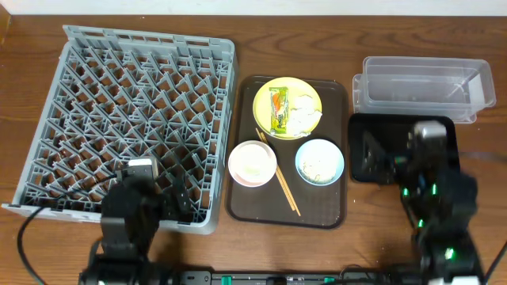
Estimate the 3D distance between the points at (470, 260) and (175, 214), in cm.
47.8
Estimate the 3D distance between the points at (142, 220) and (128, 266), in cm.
6.7
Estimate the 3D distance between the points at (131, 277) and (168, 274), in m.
0.198
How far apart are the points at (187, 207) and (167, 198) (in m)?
0.053
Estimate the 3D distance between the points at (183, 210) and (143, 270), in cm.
16.5
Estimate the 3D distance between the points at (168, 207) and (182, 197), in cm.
3.1
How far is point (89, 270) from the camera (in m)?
0.529
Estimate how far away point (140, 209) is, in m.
0.538
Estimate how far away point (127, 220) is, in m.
0.517
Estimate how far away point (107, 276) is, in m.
0.511
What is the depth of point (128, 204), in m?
0.528
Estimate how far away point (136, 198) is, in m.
0.539
